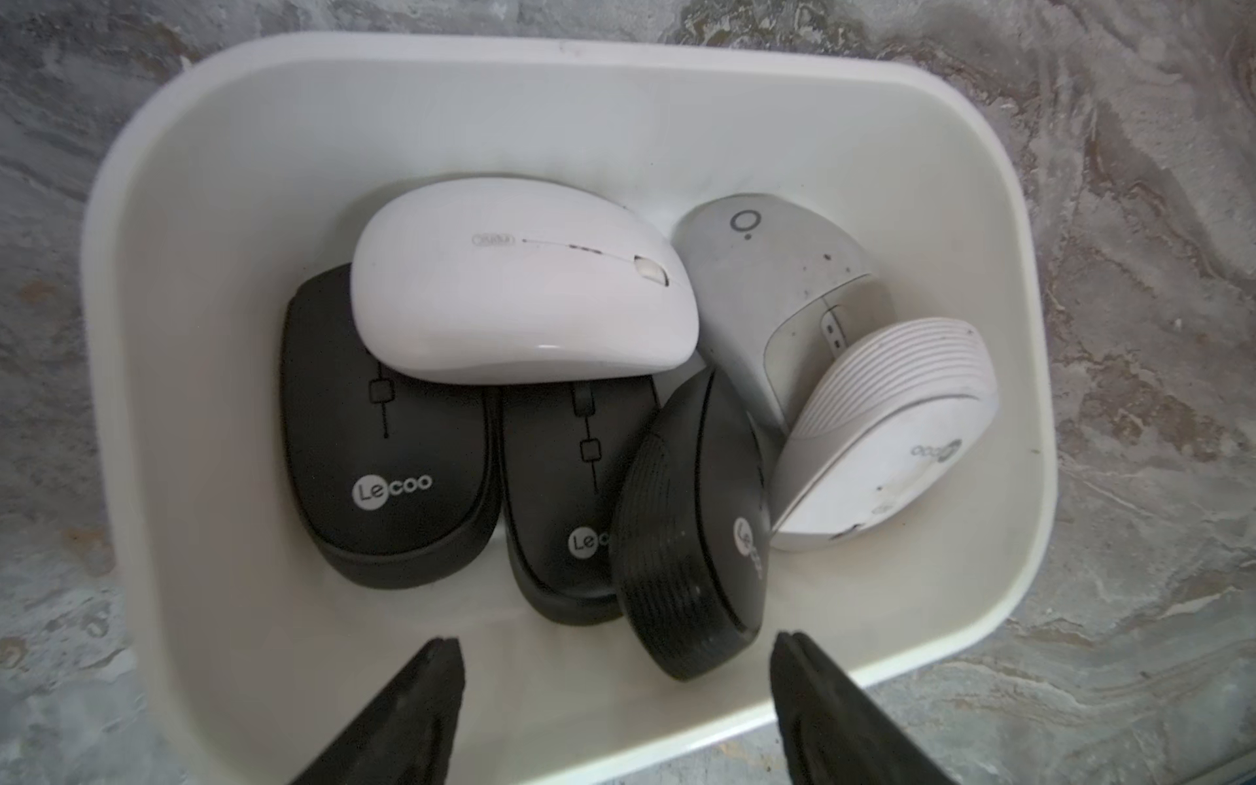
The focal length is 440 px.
- Next: overall length of the glossy white mouse near column 524, row 285.
- 103 mm
- Is the glossy white mouse near column 524, row 285 small enough across to fit a 41 mm opening?
- no
- i need the depth for the white storage box near column 545, row 117
- 116 mm
- In this picture, how far from the camera is the glossy white mouse near column 524, row 285?
- 122 mm
